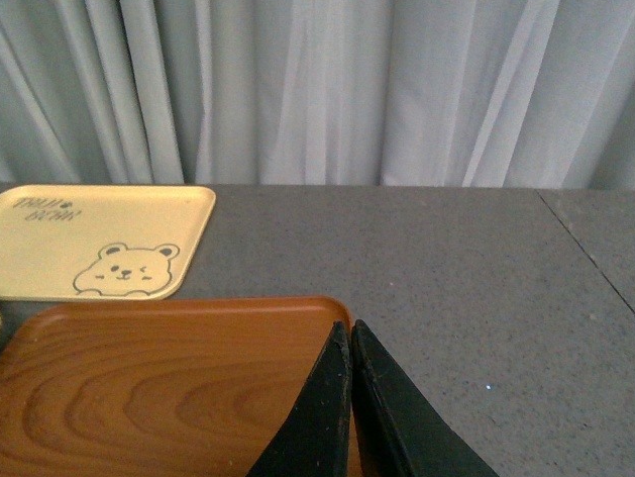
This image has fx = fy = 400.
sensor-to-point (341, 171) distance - 60.9 cm.
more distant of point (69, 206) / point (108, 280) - Point (69, 206).
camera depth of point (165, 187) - 58.9 cm.
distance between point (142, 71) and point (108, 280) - 27.2 cm.
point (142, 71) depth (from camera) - 51.5 cm.
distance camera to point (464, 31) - 45.1 cm.
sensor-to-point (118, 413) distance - 31.0 cm.
